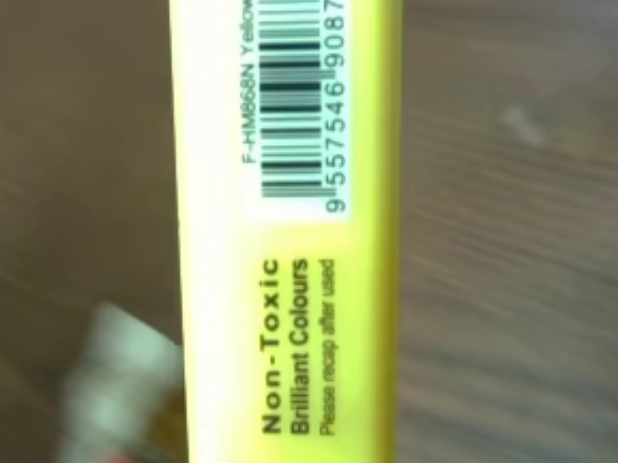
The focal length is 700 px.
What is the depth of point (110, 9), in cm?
33.0
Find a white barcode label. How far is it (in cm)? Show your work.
Location: (295, 18)
Edges: (241, 78), (348, 78)
Size in pixels = 348 - 241 = 107 px
True size ≈ 1.2 cm
Distance = focal length × true size / size in pixels = 700 × 1.2 / 107 = 7.9 cm
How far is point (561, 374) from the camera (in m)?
0.20
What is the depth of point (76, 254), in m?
0.34
